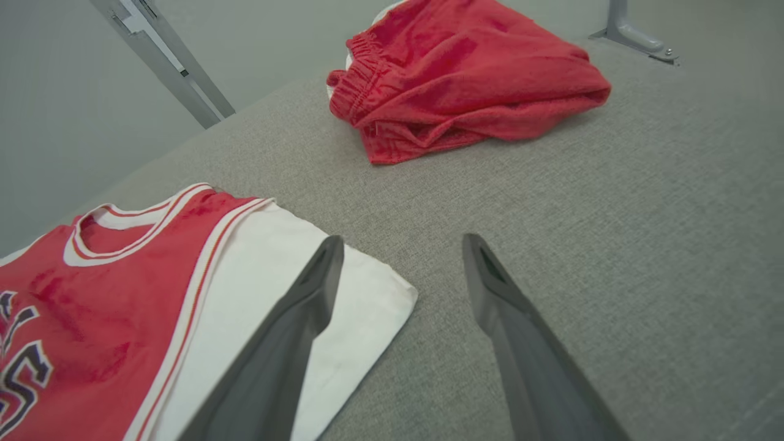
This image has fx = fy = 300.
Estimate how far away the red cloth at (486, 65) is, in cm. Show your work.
Physical size ≈ 14.7 cm
Edge pixels: (333, 94), (580, 48)
Apparent size = √((580 − 333)² + (94 − 48)²) = 251 px
Distance from the camera = focal length × physical size ÷ apparent size = 300 × 14.7 ÷ 251 = 17.6 cm
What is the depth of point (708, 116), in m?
0.154
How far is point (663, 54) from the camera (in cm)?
66.1
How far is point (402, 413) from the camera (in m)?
0.118
